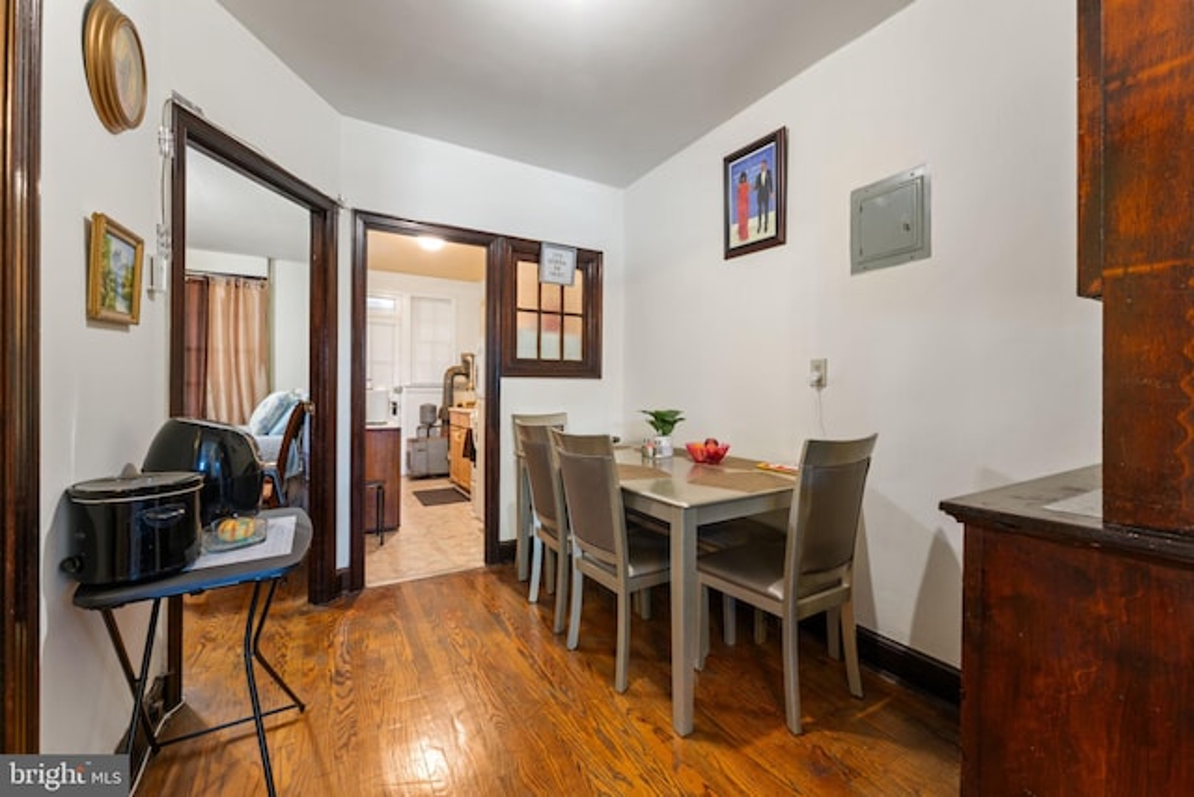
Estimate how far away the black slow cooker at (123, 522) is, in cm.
103.2
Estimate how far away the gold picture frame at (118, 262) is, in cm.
122.0
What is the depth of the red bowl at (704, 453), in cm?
228.1
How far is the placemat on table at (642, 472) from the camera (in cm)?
209.4
